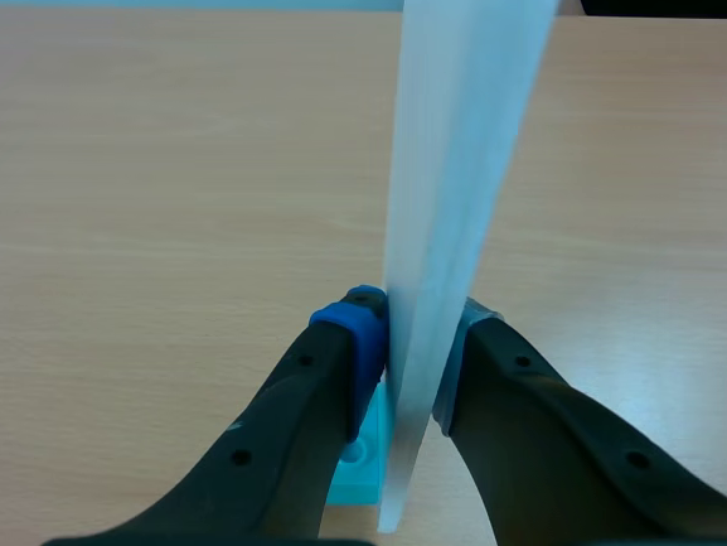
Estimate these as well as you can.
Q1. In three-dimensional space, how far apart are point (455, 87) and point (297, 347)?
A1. 66 millimeters

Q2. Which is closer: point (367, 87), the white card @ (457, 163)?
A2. The white card @ (457, 163)

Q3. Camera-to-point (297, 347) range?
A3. 108 millimeters

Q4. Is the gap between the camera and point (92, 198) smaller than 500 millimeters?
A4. Yes

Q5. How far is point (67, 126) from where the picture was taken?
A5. 299 millimeters

